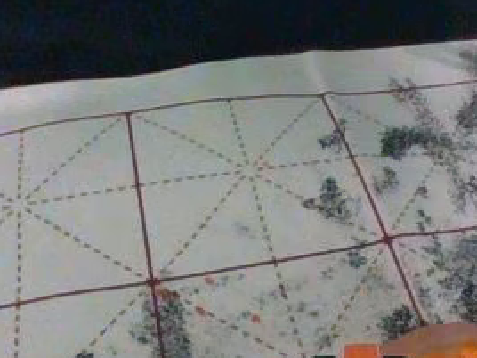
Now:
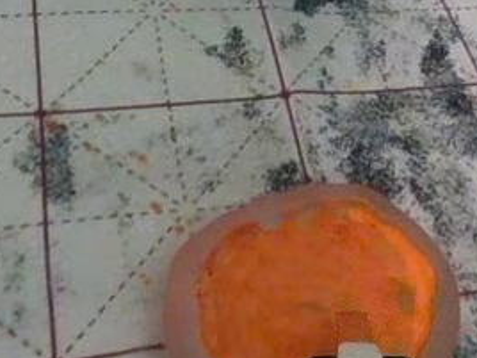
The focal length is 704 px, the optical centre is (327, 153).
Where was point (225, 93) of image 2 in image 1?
[328, 244]
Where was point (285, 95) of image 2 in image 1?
[387, 240]
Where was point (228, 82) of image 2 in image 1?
[330, 233]
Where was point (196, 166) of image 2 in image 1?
[310, 321]
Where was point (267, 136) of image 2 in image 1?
[376, 283]
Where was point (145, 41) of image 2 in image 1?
[243, 201]
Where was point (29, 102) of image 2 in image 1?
[140, 272]
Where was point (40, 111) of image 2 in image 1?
[151, 280]
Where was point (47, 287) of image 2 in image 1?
out of view
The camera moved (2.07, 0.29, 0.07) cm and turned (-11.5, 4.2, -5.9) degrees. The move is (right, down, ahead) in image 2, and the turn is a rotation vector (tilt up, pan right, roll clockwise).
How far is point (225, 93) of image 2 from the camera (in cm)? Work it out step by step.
Same point in image 1: (328, 244)
Lens distortion: small
With the camera's turn undone = (328, 244) rotated by (11.5, -4.2, 5.9) degrees = (274, 99)
Parallax in x = 274 - 225 = 49 px
Pixels from centre = 274 - 327 = -53 px
Depth = (focal length · move right - pixels from centre · move ahead) / parallax = (704 · 2.07 - (-53) · 0.07) / 49 = (1457.28 - (-3.71)) / 49 = 1460.99 / 49 = 29.8 cm
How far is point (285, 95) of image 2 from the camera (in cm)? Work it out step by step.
Same point in image 1: (387, 240)
Lens distortion: small
With the camera's turn undone = (387, 240) rotated by (11.5, -4.2, 5.9) degrees = (333, 101)
Parallax in x = 333 - 285 = 48 px
Pixels from centre = 333 - 327 = 6 px
Depth = (focal length · move right - pixels from centre · move ahead) / parallax = (704 · 2.07 - 6 · 0.07) / 48 = (1457.28 - 0.42) / 48 = 1456.86 / 48 = 30.4 cm
